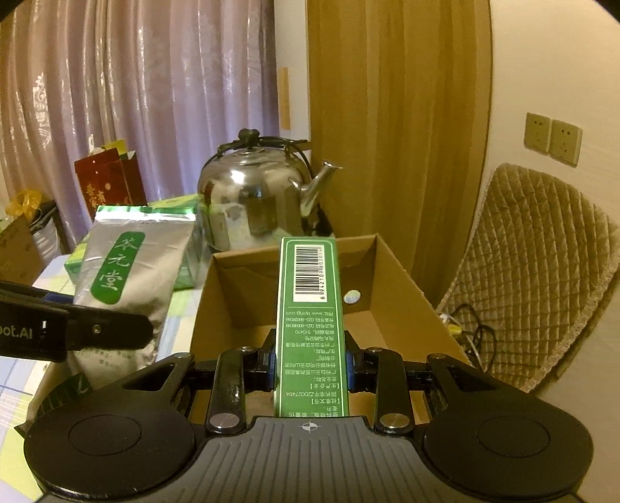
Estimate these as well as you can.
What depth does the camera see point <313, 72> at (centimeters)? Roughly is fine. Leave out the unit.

50

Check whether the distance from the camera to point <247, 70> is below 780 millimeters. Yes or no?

no

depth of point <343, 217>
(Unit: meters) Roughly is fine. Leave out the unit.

0.71

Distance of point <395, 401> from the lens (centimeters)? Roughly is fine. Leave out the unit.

7

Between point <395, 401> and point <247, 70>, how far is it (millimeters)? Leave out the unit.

1388

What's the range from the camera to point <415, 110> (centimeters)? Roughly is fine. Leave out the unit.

57

